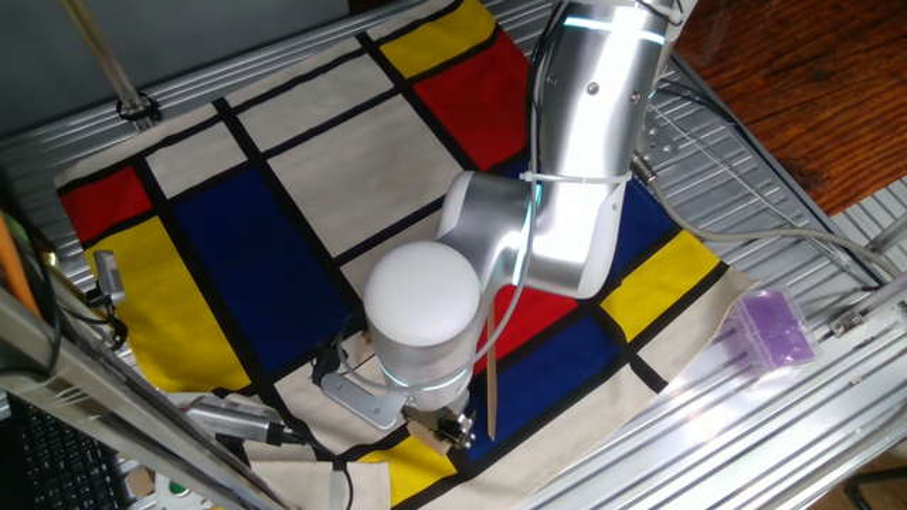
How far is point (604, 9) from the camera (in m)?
0.526
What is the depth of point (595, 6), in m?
0.528
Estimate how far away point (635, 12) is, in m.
0.526
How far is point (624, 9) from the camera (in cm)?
52.4
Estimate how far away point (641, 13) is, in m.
0.527
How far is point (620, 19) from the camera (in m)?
0.526
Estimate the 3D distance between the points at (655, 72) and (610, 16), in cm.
54.5
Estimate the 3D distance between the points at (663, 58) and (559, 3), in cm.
51.6
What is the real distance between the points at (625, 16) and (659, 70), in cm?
54.6
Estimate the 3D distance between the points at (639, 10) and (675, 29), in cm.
46.6
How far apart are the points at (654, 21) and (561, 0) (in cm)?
7.8
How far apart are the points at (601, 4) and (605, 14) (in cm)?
0.9
